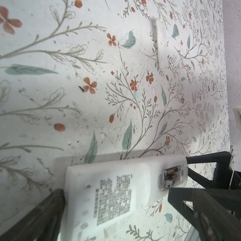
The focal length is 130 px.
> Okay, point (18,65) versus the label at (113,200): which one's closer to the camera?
Point (18,65) sits closer.
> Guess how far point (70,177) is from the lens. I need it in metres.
Around 0.096 m.
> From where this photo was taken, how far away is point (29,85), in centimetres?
Approximately 9.4 cm.
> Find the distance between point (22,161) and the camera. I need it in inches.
About 3.6 in.
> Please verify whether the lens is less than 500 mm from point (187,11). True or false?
True
